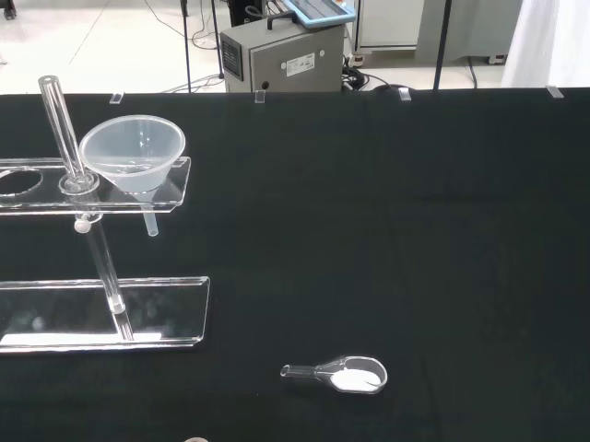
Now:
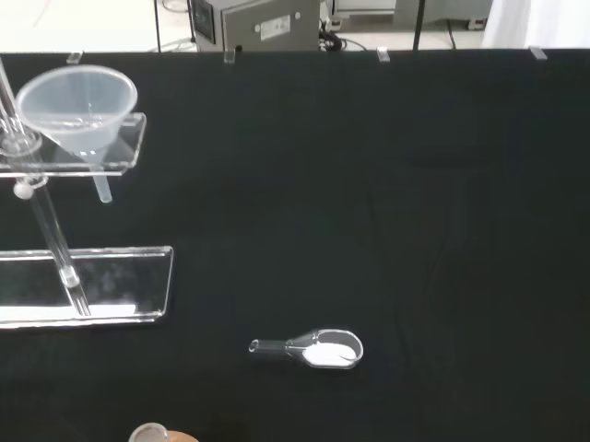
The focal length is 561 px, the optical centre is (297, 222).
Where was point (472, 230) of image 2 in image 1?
[491, 263]
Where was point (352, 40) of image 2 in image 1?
[374, 75]
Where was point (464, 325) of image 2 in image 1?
[483, 354]
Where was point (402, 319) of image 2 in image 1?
[424, 347]
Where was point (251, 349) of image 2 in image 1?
[282, 373]
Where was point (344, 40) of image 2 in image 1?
[366, 76]
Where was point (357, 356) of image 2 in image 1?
[381, 382]
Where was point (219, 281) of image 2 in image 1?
[252, 309]
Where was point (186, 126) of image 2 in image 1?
[220, 163]
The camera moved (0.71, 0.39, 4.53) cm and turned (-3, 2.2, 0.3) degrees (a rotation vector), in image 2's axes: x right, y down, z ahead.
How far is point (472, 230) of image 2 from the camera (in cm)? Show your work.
Same point in image 1: (491, 263)
Lens distortion: small
Corrected for the turn = (491, 263) rotated by (3, -2.2, -0.3) degrees = (467, 232)
Shift in x = 467 - 472 = -5 px, too small to triangulate
Estimated depth ≈ 66.8 cm
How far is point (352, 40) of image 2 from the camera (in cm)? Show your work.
Same point in image 1: (374, 75)
Lens distortion: small
Corrected for the turn = (374, 75) rotated by (3, -2.2, -0.3) degrees = (352, 44)
Shift in y = 44 - 40 = 4 px, too small to triangulate
Estimated depth ≈ 266.0 cm
